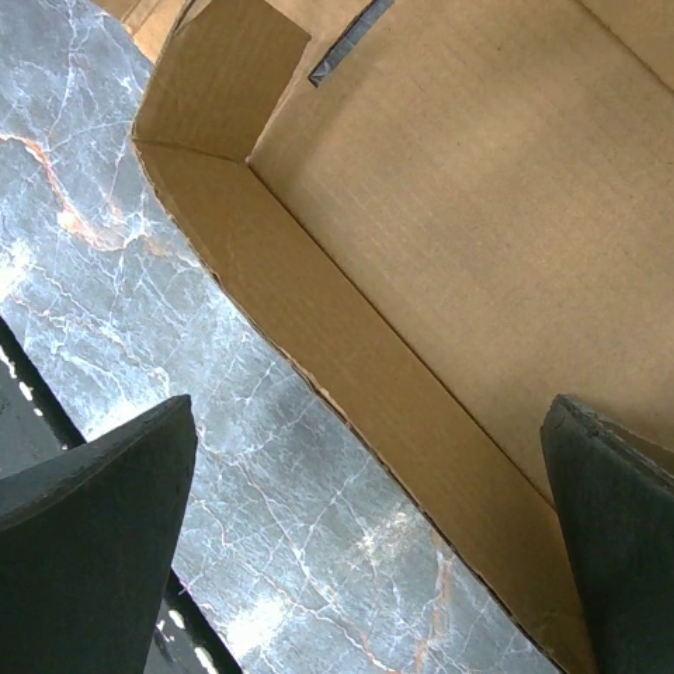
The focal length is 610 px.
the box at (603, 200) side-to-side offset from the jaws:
56 mm to the right.
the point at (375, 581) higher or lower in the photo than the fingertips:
Lower.
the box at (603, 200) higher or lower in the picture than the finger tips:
Higher.
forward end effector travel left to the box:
36 mm.
